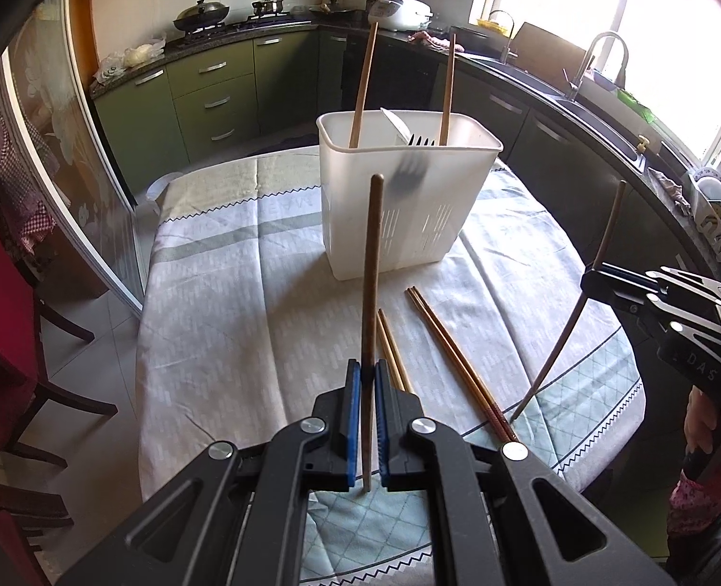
Which is closest to the camera between the surface at column 198, row 101 and the surface at column 324, row 364?
[A] the surface at column 198, row 101 [B] the surface at column 324, row 364

B

Can you tell how far the surface at column 439, row 447 is from the camera?
[A] 3.9 centimetres [B] 6.8 centimetres

B

is the surface at column 290, row 237 more distant from the lens than the surface at column 381, row 337
[A] No [B] Yes

B

how far away is the surface at column 270, row 302 from the camera in this shot
[A] 56.1 centimetres [B] 14.5 centimetres [C] 28.5 centimetres

C

Estimate the distance between the camera and the surface at column 450, row 237.
[A] 29.0 centimetres [B] 55.7 centimetres

A

Tell me the distance between the surface at column 198, row 101 and the surface at column 270, row 302.
[A] 79.1 centimetres [B] 153.3 centimetres

B

